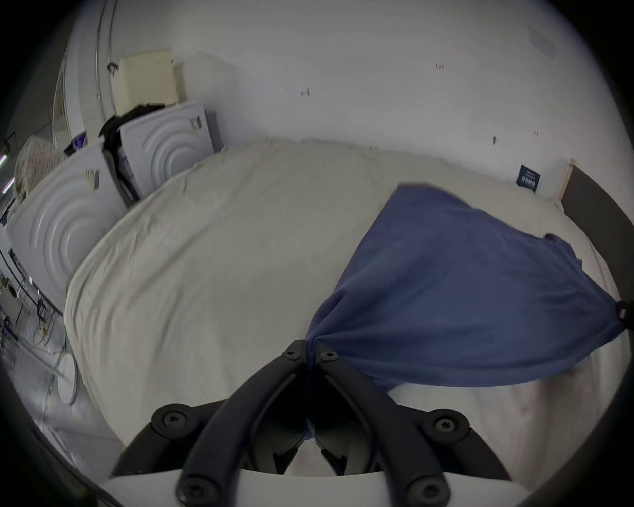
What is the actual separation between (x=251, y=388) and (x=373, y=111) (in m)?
1.03

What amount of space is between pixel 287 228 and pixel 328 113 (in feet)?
2.73

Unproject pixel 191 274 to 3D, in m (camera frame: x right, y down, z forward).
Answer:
(-0.188, 0.030, 0.251)

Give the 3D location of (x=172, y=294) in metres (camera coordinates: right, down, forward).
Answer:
(-0.209, 0.059, 0.224)

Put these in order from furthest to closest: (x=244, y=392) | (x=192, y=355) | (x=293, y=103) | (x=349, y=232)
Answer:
1. (x=293, y=103)
2. (x=349, y=232)
3. (x=192, y=355)
4. (x=244, y=392)

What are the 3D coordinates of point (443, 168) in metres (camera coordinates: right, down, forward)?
(0.466, -0.315, 0.574)

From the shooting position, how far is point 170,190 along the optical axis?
0.51 meters

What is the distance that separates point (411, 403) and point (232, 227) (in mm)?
360

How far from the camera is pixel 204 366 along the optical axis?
160 millimetres

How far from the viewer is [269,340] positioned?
0.18 metres

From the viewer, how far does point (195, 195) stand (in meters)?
0.45

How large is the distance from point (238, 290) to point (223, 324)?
1.93 inches

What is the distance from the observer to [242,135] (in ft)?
3.30

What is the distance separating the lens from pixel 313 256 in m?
0.27

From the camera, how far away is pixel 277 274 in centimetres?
24.8

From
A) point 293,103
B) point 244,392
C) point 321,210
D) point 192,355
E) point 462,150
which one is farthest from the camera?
point 293,103

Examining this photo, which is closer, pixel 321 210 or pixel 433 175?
pixel 321 210

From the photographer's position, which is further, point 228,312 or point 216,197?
point 216,197

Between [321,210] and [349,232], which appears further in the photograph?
[321,210]

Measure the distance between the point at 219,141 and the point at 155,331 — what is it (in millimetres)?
1321

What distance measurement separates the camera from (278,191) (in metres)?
0.41

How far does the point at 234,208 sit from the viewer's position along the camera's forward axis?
1.218 feet

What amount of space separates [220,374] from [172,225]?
0.35m
